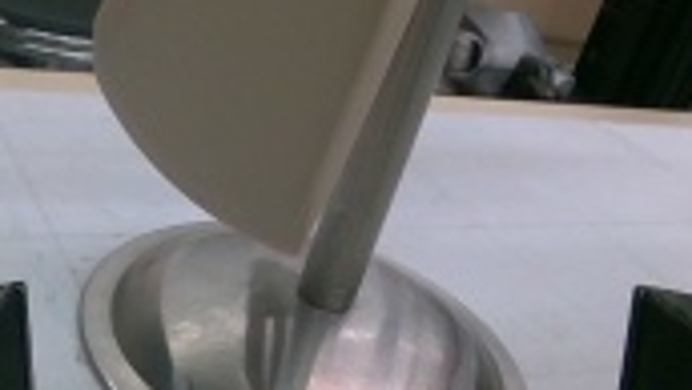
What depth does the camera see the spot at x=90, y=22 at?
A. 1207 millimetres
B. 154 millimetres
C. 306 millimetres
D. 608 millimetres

A

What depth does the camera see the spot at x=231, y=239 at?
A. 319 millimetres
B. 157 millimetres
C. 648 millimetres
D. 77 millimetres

A

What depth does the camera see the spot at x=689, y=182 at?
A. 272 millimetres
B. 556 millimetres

B

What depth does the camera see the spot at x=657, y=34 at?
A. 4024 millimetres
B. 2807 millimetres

B

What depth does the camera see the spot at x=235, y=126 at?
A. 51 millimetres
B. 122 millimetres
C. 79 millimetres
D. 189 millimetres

D

